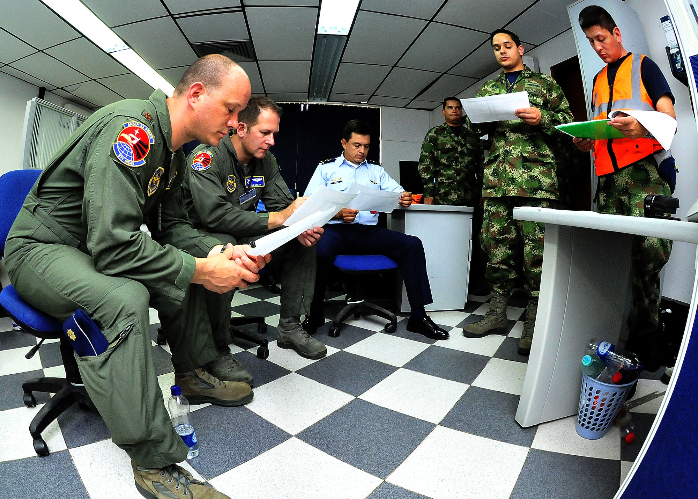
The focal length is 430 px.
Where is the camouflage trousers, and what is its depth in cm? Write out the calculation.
Location: (643, 248)
Endpoints: (631, 166), (649, 332)
Span in pixels = sqrt((649 - 631)^2 + (332 - 166)^2) = 167 px
Physical span: about 75.0 cm
Distance = focal length * physical span / span in pixels = 430 * 75.0 / 167 = 193.1 cm
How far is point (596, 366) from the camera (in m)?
1.36
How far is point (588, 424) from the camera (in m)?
1.33
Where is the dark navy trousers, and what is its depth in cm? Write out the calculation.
Location: (372, 246)
Endpoints: (317, 249), (425, 267)
Span in pixels = sqrt((425 - 317)^2 + (267 - 249)^2) = 109 px
Physical span: about 60.8 cm
Distance = focal length * physical span / span in pixels = 430 * 60.8 / 109 = 239.9 cm
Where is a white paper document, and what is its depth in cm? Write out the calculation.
Location: (291, 231)
Endpoints: (247, 254), (340, 208)
Span in pixels = sqrt((340 - 247)^2 + (254 - 208)^2) = 104 px
Physical span: about 28.8 cm
Distance = focal length * physical span / span in pixels = 430 * 28.8 / 104 = 119.1 cm
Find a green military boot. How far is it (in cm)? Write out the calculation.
Location: (171, 483)
Endpoints: (133, 476), (229, 497)
Span in pixels = sqrt((229 - 133)^2 + (497 - 476)^2) = 98 px
Physical span: about 24.1 cm
Distance = focal length * physical span / span in pixels = 430 * 24.1 / 98 = 105.7 cm
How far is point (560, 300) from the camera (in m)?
1.31
